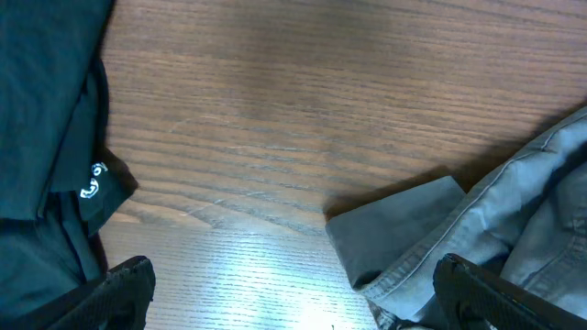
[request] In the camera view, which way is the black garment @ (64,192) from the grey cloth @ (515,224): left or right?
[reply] left
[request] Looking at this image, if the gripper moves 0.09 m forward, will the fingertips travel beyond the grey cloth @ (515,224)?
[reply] Nope.
